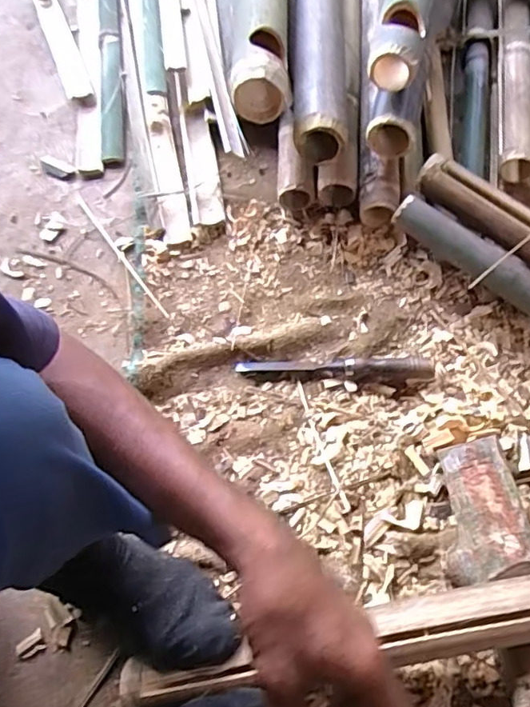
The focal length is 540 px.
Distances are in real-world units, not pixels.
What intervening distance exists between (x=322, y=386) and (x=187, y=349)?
0.179 m

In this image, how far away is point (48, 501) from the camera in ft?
0.795

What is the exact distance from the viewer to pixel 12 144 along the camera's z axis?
837 mm

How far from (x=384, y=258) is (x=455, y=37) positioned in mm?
426

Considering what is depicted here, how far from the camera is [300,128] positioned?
65.8 cm

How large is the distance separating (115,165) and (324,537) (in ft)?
1.967

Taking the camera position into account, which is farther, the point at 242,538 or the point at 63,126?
the point at 63,126

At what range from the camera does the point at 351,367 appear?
0.664 m

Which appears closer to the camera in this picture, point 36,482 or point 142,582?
point 36,482

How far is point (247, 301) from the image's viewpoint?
2.372 ft

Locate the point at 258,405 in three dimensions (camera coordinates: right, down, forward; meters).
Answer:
(-0.007, 0.064, 0.669)

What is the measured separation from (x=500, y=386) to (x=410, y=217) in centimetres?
24.0

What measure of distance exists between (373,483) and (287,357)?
18.7 cm

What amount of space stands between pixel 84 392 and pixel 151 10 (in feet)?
2.532

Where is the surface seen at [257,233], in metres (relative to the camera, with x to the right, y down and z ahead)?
(-0.009, -0.167, 0.755)

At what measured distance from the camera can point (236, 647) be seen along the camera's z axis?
20.19 inches

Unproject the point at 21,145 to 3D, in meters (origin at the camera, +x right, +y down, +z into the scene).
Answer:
(-0.364, -0.314, 0.834)

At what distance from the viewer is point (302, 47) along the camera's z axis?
73.4 centimetres

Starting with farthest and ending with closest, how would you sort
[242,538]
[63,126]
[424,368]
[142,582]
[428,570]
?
1. [63,126]
2. [424,368]
3. [428,570]
4. [142,582]
5. [242,538]

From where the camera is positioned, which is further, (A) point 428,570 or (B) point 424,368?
(B) point 424,368

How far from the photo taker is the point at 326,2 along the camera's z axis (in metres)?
0.749

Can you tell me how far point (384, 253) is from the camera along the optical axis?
73.2cm

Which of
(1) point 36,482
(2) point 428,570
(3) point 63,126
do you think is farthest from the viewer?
(3) point 63,126
